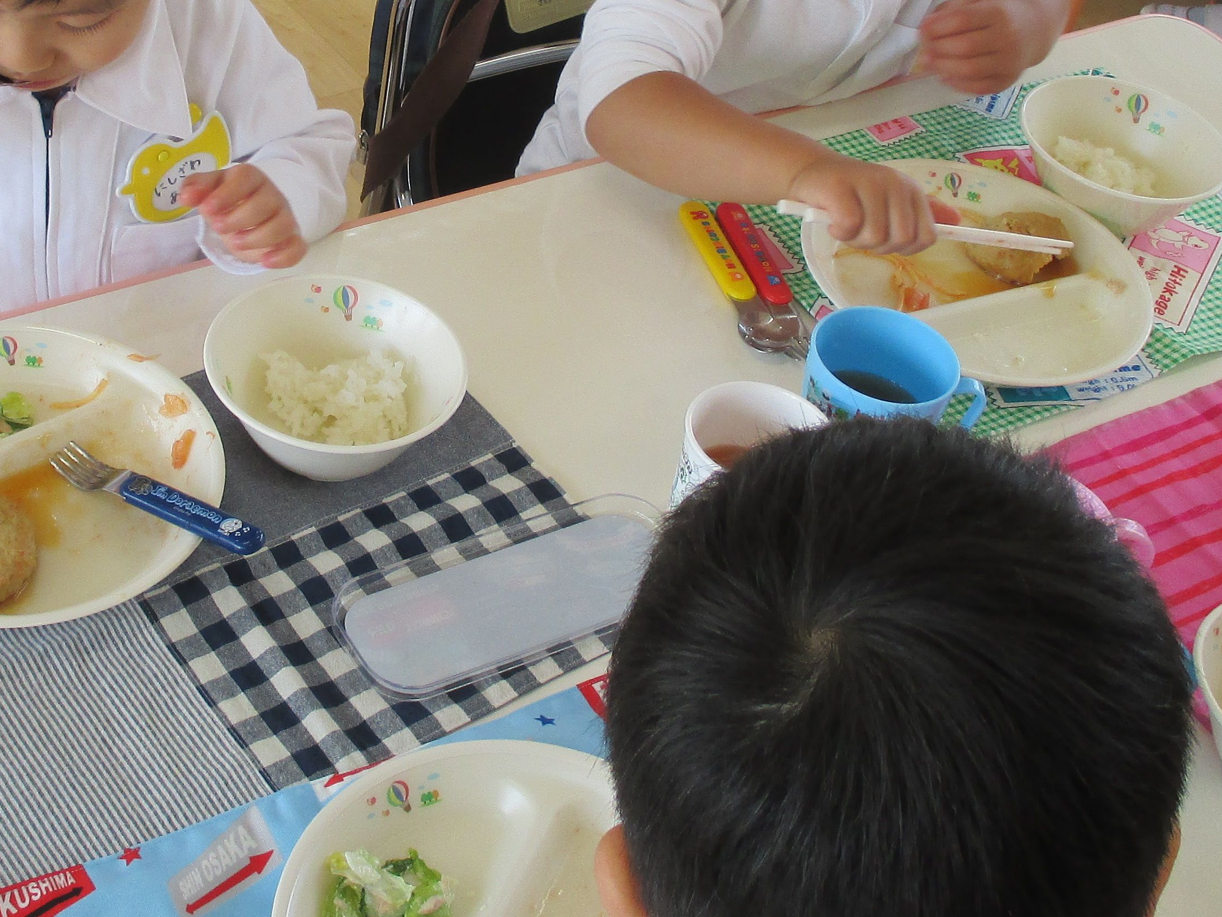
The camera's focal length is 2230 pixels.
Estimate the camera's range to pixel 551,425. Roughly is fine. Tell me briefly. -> It's about 115 centimetres away.
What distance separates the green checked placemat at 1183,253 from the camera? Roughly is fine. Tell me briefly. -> About 133 centimetres from the camera.
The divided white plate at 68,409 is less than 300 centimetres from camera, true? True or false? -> True.
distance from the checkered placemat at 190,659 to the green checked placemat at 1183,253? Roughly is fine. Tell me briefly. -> Somewhere around 67 centimetres.
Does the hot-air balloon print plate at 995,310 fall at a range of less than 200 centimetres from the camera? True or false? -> True.
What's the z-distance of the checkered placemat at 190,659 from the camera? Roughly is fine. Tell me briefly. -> Maybe 101 centimetres.
